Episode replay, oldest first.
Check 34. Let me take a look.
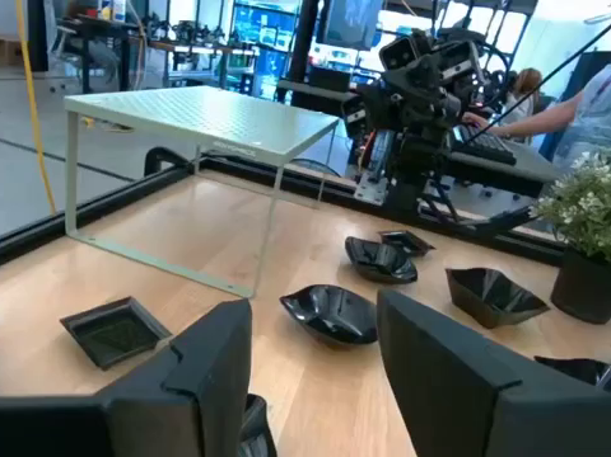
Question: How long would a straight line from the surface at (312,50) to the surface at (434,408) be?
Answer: Best guess: 1152 millimetres.

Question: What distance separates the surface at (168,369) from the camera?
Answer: Its depth is about 64 millimetres.

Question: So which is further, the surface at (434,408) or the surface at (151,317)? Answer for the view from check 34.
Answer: The surface at (151,317) sits farther back.

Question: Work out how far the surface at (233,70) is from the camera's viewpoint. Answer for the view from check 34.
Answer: 4594 millimetres, roughly.

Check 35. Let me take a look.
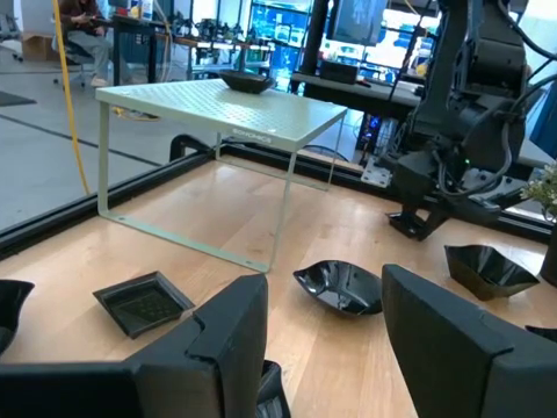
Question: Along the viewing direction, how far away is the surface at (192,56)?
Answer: 4478 millimetres, roughly.

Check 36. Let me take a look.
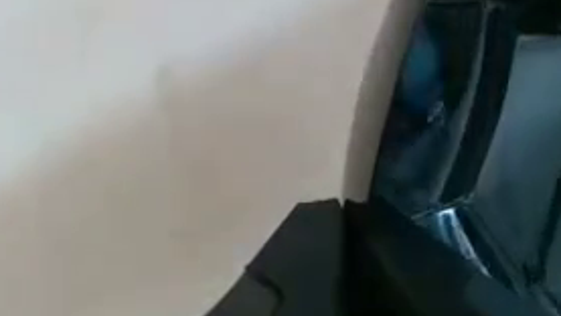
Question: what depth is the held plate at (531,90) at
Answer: The held plate at (531,90) sits about 118 millimetres away.

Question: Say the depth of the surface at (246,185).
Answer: The camera is 218 millimetres from the surface at (246,185).

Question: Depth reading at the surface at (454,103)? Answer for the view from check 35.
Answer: Close to 468 millimetres.

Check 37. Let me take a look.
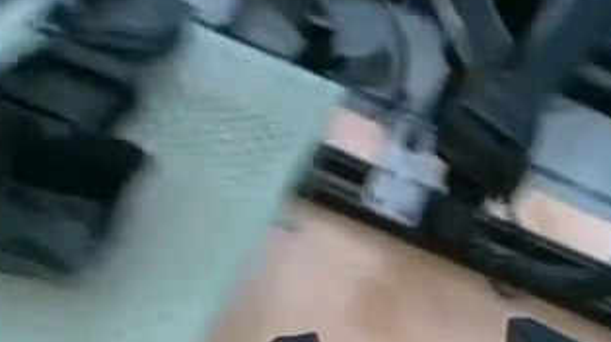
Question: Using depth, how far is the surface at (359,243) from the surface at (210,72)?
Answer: About 222 millimetres, straight-line.

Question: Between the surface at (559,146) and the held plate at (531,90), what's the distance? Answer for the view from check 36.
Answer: Somewhere around 14 millimetres.

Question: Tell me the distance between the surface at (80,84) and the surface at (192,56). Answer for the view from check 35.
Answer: About 1474 millimetres, straight-line.

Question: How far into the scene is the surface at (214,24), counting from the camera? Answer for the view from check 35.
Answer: It's roughly 4397 millimetres from the lens.

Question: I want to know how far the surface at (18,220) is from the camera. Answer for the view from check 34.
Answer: The camera is 2034 millimetres from the surface at (18,220).

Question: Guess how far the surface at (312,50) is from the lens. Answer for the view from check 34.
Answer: About 1110 millimetres.

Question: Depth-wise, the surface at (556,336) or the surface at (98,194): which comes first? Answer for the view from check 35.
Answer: That would be the surface at (556,336).

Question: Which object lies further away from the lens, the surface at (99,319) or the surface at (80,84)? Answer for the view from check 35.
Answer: Farther: the surface at (80,84)

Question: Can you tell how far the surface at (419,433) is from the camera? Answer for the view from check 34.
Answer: About 84 millimetres from the camera.

